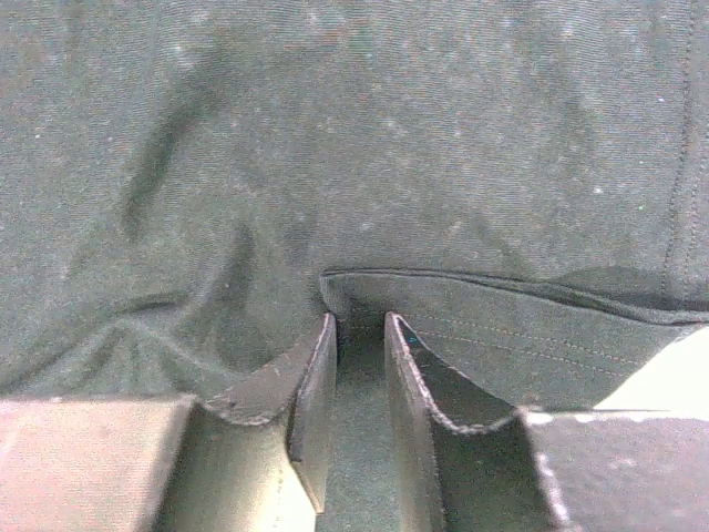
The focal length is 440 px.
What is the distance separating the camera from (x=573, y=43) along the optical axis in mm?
122

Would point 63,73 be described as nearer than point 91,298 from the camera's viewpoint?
Yes

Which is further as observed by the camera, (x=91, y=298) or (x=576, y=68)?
(x=91, y=298)

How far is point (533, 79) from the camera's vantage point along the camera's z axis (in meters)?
0.125

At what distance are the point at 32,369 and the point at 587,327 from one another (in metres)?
0.199

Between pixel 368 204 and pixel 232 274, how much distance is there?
0.051 metres

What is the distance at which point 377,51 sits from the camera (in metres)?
0.122

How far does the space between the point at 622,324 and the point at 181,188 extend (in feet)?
0.509

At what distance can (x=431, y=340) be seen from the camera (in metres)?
0.154

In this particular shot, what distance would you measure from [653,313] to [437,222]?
0.084 metres

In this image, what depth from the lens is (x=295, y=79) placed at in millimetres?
124

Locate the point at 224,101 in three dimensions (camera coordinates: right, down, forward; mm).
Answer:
(-41, -50, 126)

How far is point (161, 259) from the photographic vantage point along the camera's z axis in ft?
0.468

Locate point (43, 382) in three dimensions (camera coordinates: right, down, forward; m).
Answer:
(-0.117, 0.040, 0.158)

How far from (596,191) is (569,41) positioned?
0.147ft

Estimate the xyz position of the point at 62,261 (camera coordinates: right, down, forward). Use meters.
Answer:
(-0.099, -0.004, 0.142)

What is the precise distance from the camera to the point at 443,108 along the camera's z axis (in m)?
0.127

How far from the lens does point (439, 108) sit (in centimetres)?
12.8

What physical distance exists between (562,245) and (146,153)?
134 millimetres

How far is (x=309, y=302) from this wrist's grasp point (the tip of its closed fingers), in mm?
19

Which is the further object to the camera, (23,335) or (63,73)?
(23,335)

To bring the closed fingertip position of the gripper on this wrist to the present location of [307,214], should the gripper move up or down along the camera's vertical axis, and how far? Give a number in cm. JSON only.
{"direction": "up", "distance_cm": 3.6}

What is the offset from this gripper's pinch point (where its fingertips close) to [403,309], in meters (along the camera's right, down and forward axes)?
(0.015, -0.005, 0.000)

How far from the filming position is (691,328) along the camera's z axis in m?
0.153

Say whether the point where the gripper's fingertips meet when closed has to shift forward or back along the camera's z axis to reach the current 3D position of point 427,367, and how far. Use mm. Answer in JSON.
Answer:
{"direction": "back", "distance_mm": 51}
